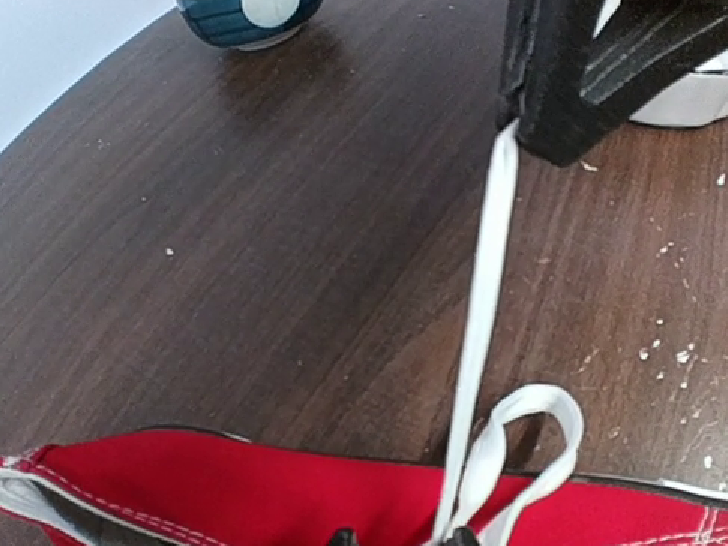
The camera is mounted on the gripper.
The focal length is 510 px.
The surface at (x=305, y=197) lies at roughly 24.0 cm from the camera.
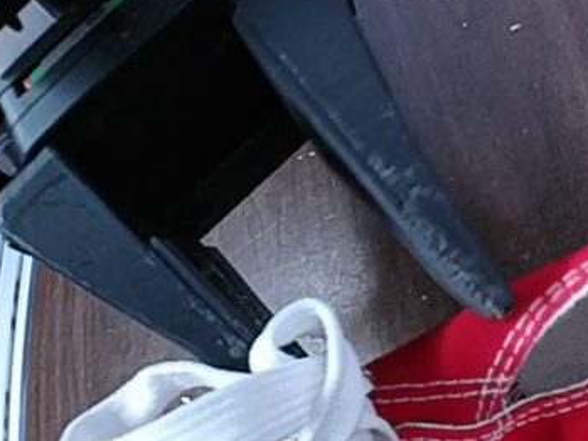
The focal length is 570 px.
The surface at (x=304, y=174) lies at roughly 22.7 cm from the camera.
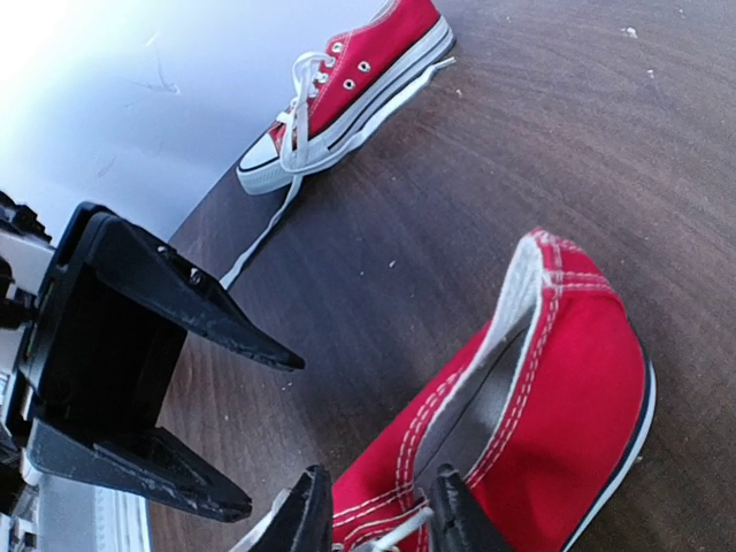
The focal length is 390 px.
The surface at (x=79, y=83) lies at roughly 39.8 cm from the camera.
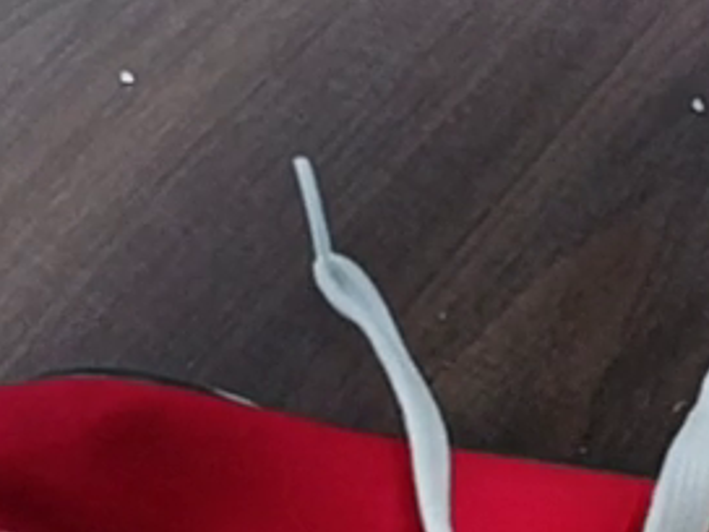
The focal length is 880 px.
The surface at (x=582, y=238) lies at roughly 18.0 cm from the camera.
